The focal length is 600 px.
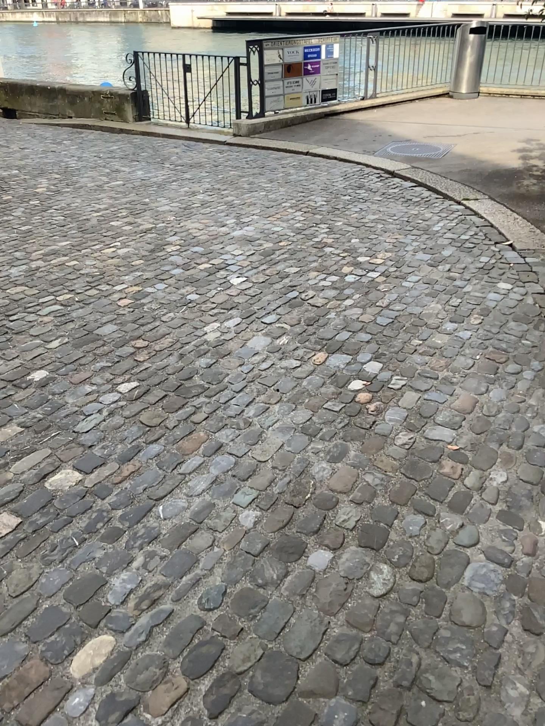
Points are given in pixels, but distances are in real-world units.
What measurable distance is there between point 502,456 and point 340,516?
71 cm

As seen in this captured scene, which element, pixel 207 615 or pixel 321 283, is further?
pixel 321 283

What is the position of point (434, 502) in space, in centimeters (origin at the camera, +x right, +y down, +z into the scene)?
(56, 51, 208)

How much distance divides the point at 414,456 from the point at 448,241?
2728 millimetres

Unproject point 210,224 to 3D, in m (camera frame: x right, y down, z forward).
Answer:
(-0.50, -1.07, 4.91)

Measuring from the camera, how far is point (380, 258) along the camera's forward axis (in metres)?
4.22

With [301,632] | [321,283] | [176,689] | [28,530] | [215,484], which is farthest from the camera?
[321,283]

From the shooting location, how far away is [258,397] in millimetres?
2662

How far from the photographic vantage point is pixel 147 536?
1925 millimetres

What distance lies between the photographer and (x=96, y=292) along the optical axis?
12.2ft

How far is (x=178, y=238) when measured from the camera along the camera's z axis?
15.1 feet

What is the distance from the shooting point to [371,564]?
1839 millimetres

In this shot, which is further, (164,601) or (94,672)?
(164,601)

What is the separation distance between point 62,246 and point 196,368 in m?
2.20

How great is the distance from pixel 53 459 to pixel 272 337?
1310 mm

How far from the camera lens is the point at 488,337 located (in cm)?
317

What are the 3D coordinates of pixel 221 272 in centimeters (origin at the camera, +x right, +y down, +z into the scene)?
(-33, -55, 398)

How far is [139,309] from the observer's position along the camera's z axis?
3.49 meters

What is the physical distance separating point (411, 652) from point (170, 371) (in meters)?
1.68

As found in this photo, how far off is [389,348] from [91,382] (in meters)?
1.46

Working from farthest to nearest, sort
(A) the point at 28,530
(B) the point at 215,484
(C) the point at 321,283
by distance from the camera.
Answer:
(C) the point at 321,283 → (B) the point at 215,484 → (A) the point at 28,530

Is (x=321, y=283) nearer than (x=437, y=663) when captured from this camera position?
No

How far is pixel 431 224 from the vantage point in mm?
4965
